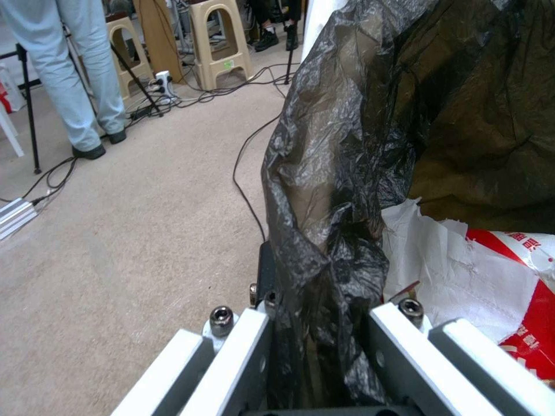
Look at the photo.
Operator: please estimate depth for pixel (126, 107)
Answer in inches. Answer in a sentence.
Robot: Along the camera's viewing axis, pixel (126, 107) is 69.8 inches out.
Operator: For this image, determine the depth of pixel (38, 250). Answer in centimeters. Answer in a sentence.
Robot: Pixel (38, 250) lies at roughly 94.4 centimeters from the camera.
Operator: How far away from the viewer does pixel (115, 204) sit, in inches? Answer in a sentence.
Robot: Pixel (115, 204) appears at a camera distance of 41.9 inches.
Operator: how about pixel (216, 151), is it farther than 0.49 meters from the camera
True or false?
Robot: True
